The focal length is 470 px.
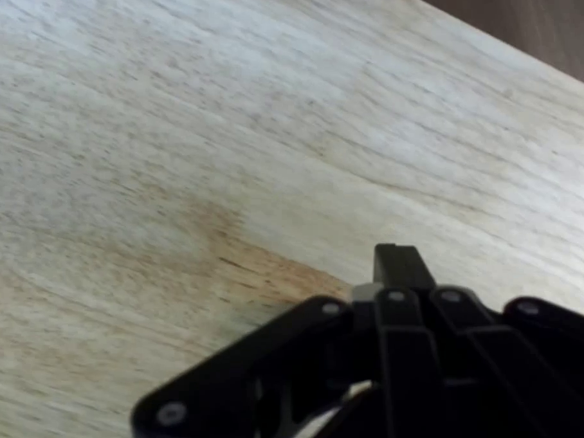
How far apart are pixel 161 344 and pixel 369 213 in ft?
0.398

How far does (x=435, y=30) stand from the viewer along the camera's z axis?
0.728 feet

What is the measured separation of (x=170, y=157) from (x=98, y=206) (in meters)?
0.041

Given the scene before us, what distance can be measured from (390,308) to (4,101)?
195 millimetres

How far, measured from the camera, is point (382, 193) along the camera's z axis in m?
0.231

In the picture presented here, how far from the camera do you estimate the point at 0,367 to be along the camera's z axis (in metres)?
0.233

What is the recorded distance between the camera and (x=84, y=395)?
9.33 inches

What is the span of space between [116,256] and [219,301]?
5.3cm

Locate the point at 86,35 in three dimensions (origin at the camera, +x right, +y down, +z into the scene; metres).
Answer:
(-0.090, -0.081, 0.214)

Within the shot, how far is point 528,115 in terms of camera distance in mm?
230

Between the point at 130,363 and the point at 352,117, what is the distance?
0.531ft

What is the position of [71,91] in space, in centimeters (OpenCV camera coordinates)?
(-9.8, -5.7, 21.7)

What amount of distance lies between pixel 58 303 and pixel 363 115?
171 mm

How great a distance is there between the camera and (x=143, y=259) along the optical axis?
229 millimetres

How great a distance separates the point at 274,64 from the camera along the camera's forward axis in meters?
0.220

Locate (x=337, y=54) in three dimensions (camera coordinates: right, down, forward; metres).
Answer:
(0.022, -0.077, 0.221)

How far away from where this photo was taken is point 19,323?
0.230 meters

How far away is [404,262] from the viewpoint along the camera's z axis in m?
0.148
